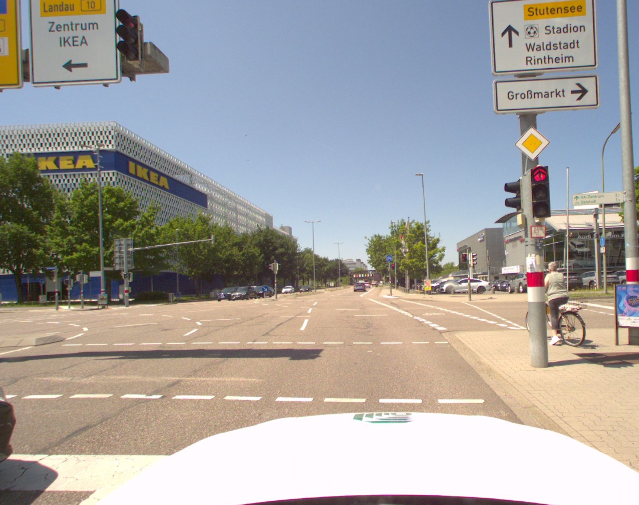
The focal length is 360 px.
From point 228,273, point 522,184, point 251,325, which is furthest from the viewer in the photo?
point 228,273

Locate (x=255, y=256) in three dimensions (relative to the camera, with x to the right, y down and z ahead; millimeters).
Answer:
(-11756, 976, 73433)

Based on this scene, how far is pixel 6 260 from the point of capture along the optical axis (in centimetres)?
4913

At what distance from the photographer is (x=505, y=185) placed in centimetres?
598

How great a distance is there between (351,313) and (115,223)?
42172 mm

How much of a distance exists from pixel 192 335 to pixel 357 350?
549cm

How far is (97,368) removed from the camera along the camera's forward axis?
6999 millimetres

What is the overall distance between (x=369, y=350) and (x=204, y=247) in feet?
173

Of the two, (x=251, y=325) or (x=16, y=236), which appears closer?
(x=251, y=325)

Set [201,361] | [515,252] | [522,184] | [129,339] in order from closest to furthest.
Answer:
[522,184], [201,361], [129,339], [515,252]

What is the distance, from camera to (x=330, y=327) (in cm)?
1127

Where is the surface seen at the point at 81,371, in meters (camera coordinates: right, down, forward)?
(-4.01, 2.06, 6.87)

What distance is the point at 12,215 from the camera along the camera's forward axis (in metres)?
51.7

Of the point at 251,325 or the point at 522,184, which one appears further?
the point at 251,325

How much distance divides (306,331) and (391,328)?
2533 millimetres

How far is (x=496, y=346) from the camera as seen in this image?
696cm

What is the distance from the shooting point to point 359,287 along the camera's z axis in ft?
182

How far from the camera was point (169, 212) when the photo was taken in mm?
80941

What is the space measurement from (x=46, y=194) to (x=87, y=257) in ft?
41.1

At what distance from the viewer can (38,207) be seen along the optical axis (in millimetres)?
52929

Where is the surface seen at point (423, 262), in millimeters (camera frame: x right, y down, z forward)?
(9788, 887, 32209)

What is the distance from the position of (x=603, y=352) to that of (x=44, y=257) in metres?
55.6

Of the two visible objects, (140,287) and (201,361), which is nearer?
(201,361)
